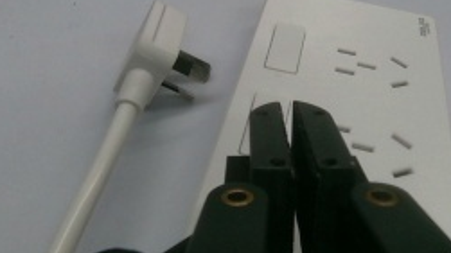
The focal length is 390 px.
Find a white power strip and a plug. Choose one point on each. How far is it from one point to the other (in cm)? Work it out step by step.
White power strip: pixel (345, 54), depth ≈ 17.3 cm
Plug: pixel (157, 58), depth ≈ 15.3 cm
Gap in the image plane ≈ 7.9 cm
Depth gap = 17.3 - 15.3 = 2.0 cm
Distance = sqrt(gap in the image plane^2 + depth gap^2) = sqrt(7.9^2 + 2.0^2) = 8.1 cm
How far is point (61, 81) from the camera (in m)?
0.18
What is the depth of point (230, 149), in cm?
13.3
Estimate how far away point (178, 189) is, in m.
0.15
